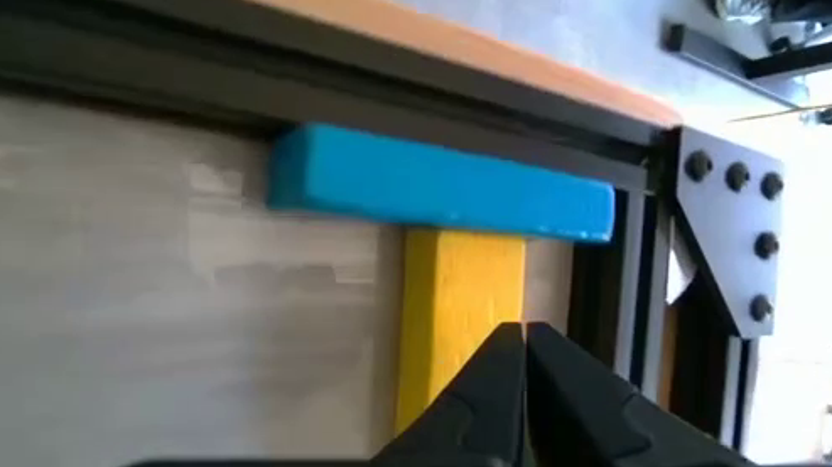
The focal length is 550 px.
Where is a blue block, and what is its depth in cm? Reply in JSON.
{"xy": [446, 193], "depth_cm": 11.8}
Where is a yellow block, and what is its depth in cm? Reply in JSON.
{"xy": [458, 304], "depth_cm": 12.9}
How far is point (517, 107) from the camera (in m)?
0.133
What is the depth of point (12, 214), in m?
0.095
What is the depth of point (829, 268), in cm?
25.5
